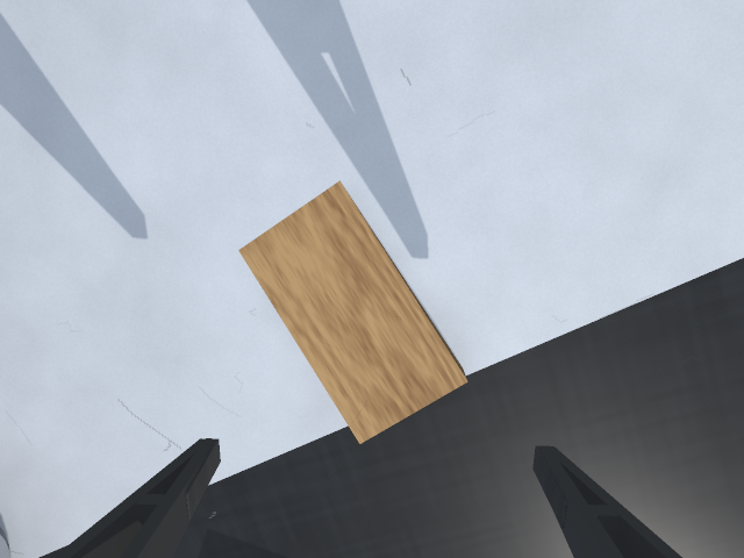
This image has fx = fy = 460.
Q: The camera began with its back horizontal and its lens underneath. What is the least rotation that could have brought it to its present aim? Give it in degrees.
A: 11 deg
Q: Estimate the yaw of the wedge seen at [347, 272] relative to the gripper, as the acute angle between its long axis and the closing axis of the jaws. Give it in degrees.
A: 56 deg
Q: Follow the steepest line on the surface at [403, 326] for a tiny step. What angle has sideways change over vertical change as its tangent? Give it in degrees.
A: 81 deg
